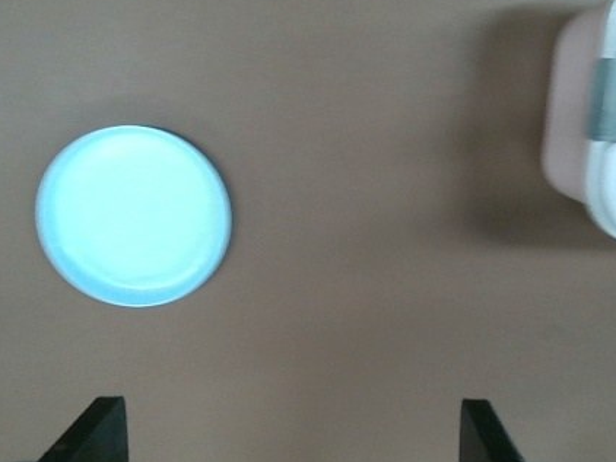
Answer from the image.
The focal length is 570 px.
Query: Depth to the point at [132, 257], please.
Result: About 59.8 cm.
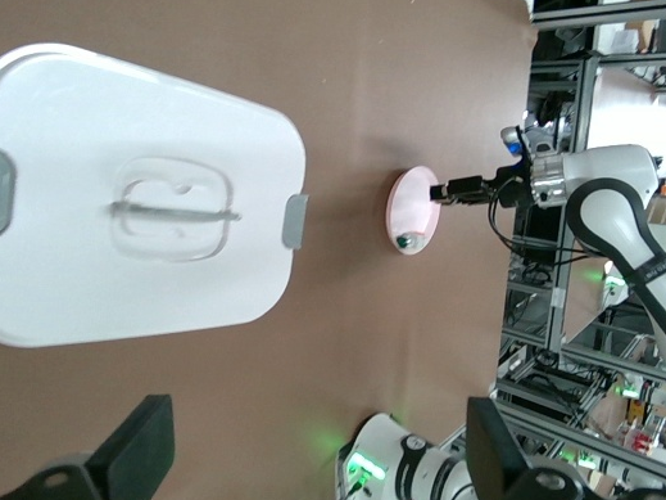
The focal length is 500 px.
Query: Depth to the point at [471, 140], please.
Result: About 118.0 cm.
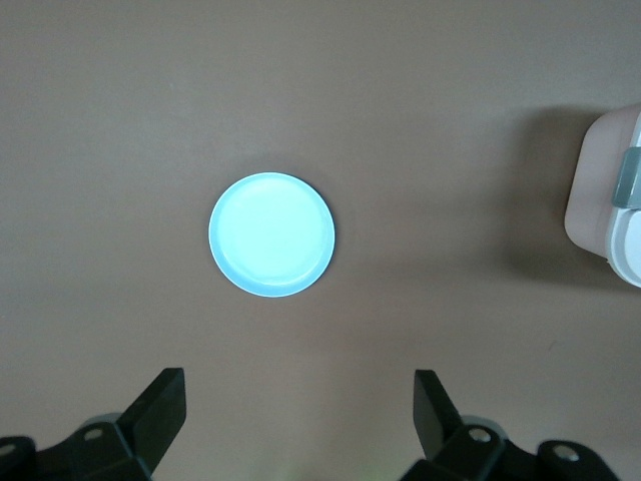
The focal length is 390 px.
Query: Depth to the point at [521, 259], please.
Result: About 58.8 cm.
